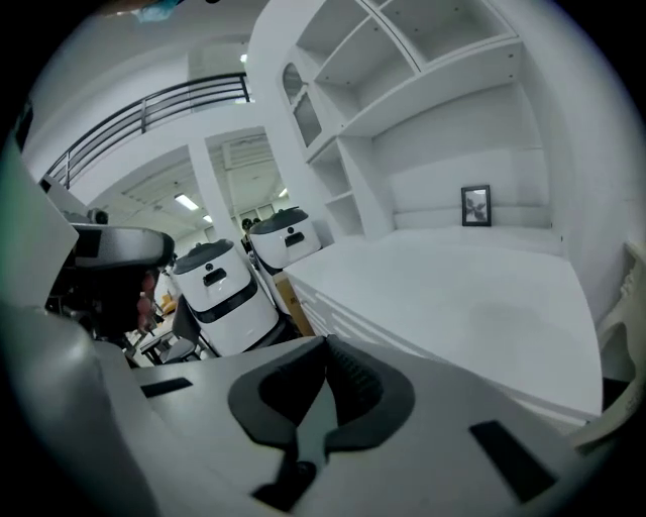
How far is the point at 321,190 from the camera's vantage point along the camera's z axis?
34.50 inches

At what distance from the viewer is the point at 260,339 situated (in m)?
1.154

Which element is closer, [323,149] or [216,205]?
[323,149]

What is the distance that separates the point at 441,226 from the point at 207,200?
2152mm

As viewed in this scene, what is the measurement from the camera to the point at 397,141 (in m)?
0.595

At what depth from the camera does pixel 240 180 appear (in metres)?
3.319

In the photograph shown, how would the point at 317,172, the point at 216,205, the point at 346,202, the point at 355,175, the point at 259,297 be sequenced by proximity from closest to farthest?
the point at 355,175 < the point at 317,172 < the point at 346,202 < the point at 259,297 < the point at 216,205

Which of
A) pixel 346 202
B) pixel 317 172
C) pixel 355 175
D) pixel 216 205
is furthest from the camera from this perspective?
pixel 216 205

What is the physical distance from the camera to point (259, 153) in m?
2.607

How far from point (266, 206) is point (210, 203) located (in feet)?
7.989

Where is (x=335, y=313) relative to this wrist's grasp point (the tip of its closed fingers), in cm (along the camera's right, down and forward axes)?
(3.4, 10.4, 32.6)

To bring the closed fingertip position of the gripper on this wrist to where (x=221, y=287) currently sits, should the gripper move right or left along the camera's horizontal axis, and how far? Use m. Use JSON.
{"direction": "left", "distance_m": 0.762}

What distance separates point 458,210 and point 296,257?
112.6 cm

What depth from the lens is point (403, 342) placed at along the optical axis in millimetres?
227

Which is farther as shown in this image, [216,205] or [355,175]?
[216,205]

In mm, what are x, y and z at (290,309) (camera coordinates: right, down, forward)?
(-250, 341, 1004)

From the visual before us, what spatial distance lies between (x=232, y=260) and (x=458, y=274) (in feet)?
4.260

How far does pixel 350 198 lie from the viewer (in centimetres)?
99.0

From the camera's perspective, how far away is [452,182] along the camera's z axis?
19.21 inches

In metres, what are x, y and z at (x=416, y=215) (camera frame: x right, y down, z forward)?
(0.453, -0.224, 0.689)

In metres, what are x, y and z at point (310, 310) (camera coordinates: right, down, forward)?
(-0.080, 0.250, 0.728)

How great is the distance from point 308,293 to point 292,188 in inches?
62.35

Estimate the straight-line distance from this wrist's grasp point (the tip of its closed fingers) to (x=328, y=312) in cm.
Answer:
39.4

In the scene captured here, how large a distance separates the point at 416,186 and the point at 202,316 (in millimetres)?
1573

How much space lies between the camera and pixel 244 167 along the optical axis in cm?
267.5

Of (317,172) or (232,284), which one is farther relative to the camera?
(232,284)

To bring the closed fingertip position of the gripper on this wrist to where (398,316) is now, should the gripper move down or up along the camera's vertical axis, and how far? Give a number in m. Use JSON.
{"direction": "down", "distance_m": 0.058}
